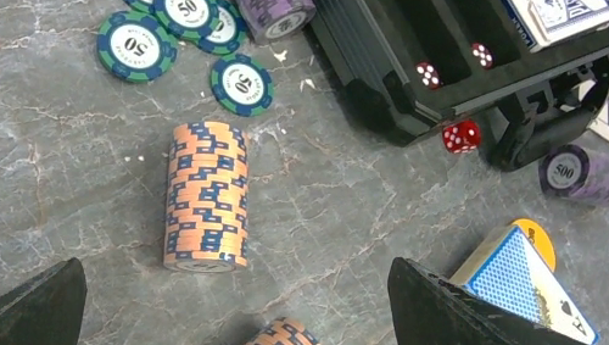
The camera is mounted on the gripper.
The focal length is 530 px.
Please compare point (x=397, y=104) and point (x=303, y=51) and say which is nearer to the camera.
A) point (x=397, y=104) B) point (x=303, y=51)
A
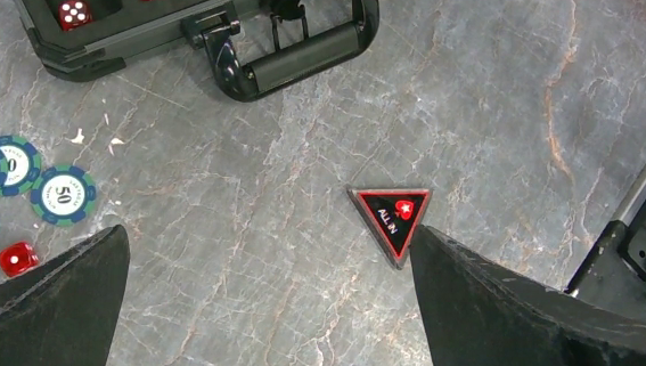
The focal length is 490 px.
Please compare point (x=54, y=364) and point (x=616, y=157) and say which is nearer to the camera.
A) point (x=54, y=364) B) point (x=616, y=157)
A
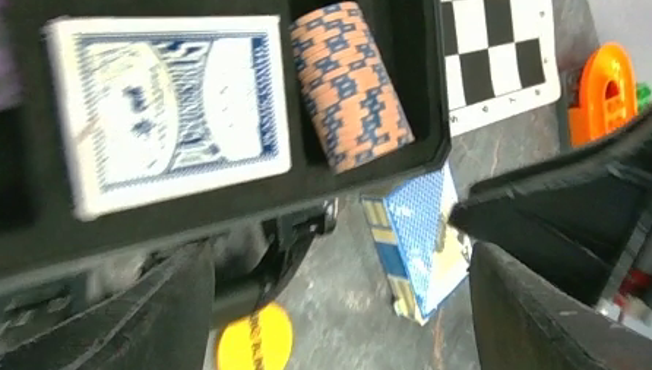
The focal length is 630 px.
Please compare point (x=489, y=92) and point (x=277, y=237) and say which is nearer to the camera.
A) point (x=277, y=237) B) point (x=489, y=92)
A
